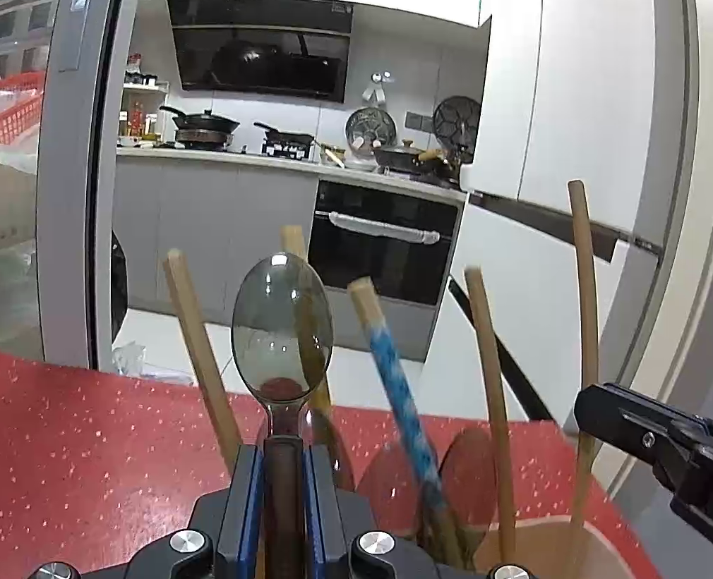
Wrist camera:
* **point (438,423) camera depth:** 47.5 centimeters
* **point (83,332) distance from lens:** 41.6 centimeters
* **nearer the camera, point (375,247) or point (64,37):** Point (64,37)
* **far object point (158,13) vs point (85,234):** Point (158,13)
* **point (565,221) observed depth:** 66.2 centimeters
